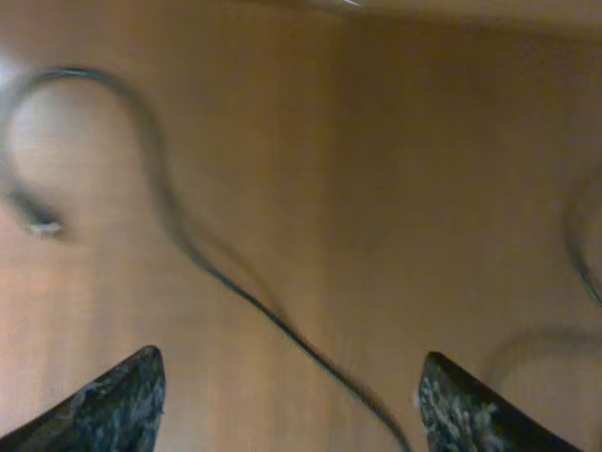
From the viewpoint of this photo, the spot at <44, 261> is 348 millimeters away.
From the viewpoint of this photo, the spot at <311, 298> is 379 millimeters away.
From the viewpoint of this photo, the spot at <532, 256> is 412 millimeters away.
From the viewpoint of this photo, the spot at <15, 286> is 344 millimeters away.
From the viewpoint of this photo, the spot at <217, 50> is 369 millimeters away.
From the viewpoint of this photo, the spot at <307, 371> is 378 millimeters away.
